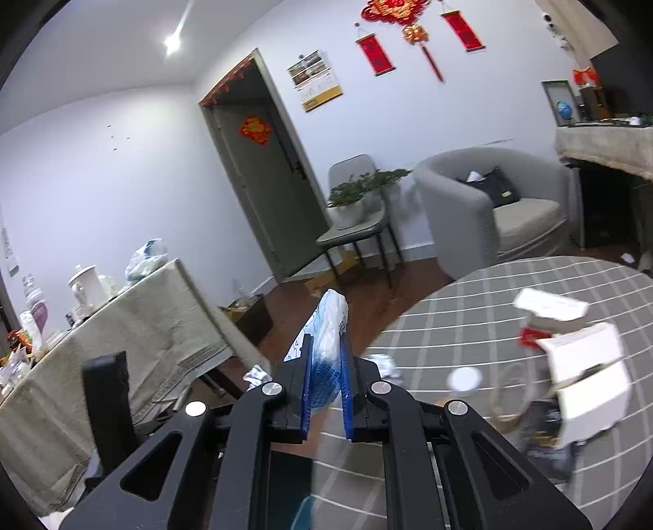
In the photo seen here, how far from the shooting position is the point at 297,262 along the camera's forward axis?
2.684 m

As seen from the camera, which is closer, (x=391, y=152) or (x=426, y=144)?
(x=426, y=144)

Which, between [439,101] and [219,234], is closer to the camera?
[439,101]

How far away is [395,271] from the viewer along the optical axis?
171.4 cm

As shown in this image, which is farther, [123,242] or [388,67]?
[123,242]

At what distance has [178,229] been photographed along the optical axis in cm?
171.6

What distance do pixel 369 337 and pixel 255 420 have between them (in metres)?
1.169

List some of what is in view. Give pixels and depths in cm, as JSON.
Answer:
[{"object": "blue tissue pack", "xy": [327, 343], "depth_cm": 10.7}]

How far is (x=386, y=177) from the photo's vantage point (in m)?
1.354

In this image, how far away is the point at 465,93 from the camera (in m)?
1.027

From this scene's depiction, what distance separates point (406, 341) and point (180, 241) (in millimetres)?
1923

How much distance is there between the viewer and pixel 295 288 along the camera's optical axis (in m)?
2.235

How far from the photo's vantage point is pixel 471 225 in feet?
2.533

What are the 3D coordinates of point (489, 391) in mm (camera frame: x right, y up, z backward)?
(149, -107, -175)

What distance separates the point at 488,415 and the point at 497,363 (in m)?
0.062

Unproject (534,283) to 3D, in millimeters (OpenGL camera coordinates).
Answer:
(290, -12, -260)

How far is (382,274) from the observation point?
1756mm

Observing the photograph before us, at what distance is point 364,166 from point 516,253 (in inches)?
42.76
